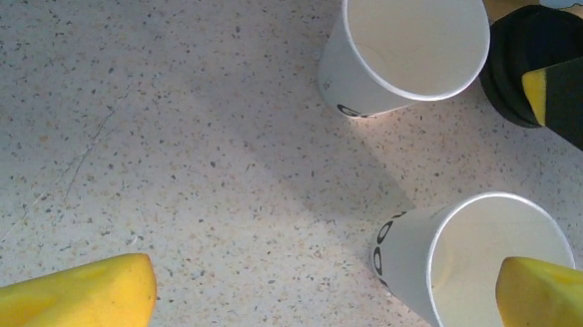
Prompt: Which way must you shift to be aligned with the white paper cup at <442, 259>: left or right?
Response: right

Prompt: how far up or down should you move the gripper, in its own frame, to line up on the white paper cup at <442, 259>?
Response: 15.2 cm down

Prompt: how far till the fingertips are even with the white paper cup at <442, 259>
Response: 16.0 cm

